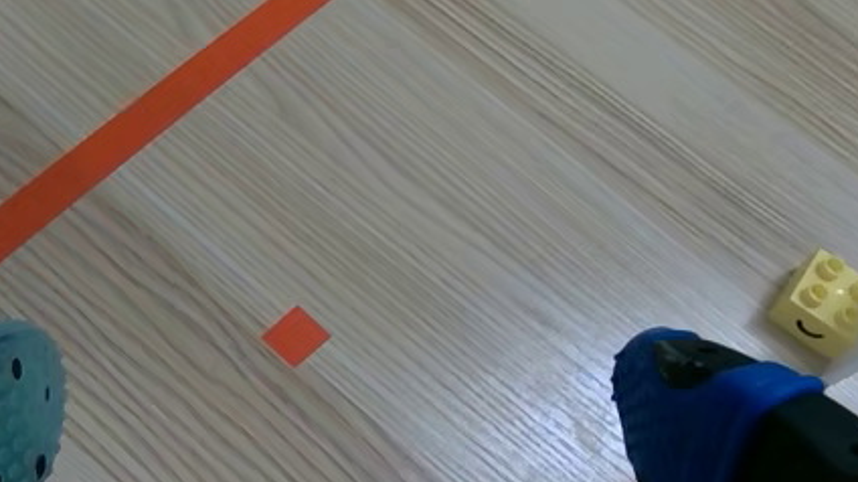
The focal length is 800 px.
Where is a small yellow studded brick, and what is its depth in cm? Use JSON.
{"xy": [826, 304], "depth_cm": 34.1}
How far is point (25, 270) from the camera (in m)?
0.311
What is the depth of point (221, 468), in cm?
29.5
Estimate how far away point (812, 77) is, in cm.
40.8
